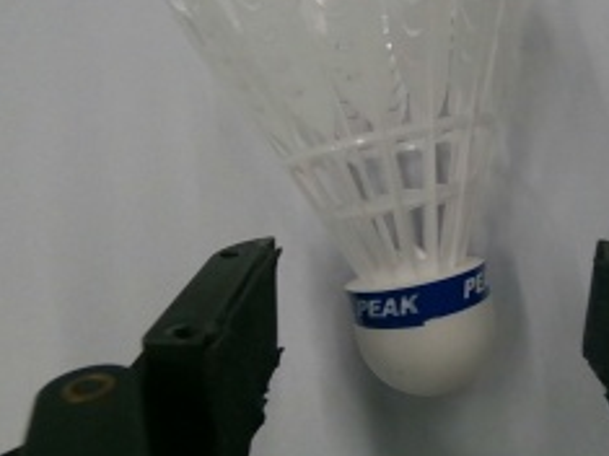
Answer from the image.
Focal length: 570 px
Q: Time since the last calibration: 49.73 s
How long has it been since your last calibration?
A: 49.73 seconds
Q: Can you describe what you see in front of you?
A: A white shuttlecock with a translucent skirt and a blue band reading PEAK lies on a plain, pale surface. Its rounded base sits between the two dark fingers of my gripper, one at the lower left and the other only partly visible at the right edge.
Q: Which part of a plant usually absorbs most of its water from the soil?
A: The roots
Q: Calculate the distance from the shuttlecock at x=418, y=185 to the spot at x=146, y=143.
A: approximately 76 millimetres
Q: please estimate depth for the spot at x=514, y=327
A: approximately 115 millimetres
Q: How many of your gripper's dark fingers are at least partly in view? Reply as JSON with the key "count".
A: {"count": 2}
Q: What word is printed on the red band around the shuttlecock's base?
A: The band is blue, not red, and the word printed on it is PEAK.
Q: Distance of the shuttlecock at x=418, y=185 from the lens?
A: approximately 95 millimetres
